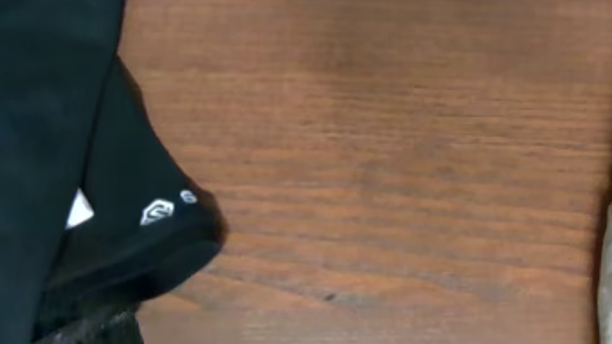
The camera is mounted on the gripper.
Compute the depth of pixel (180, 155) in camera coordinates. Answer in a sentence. Looking through the camera, pixel (180, 155) is about 37.1cm away.
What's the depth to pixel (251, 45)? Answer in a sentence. Pixel (251, 45) appears at a camera distance of 37.7cm.
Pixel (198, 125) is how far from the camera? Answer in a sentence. Relative to the camera, pixel (198, 125) sits at a depth of 37.3cm.
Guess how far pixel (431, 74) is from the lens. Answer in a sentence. The distance between the camera and pixel (431, 74) comes out to 36.1cm.
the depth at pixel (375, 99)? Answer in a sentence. From the viewpoint of this photo, pixel (375, 99) is 36.3cm away.
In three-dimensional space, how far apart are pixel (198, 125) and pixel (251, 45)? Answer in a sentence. Between pixel (198, 125) and pixel (251, 45), the distance is 5.9cm.
